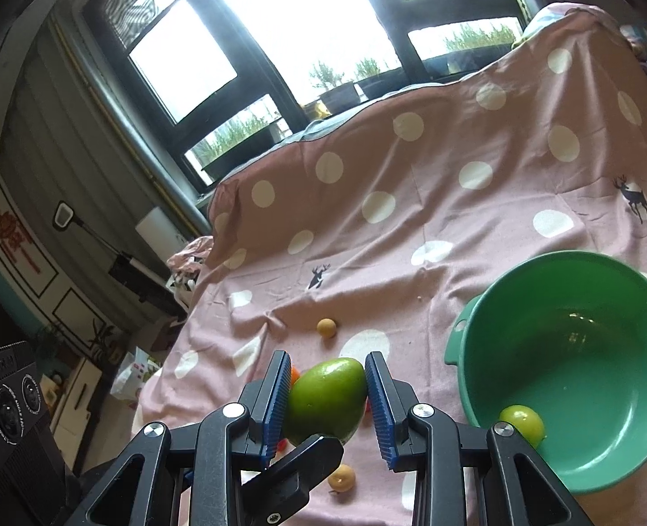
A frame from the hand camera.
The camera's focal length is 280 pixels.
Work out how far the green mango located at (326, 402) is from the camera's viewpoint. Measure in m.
0.095
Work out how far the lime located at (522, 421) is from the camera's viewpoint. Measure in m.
0.141
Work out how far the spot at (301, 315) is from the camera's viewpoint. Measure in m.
0.403
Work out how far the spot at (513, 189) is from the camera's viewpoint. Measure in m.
0.380
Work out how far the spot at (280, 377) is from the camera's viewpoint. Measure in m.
0.096
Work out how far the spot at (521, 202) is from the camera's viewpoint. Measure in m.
0.356
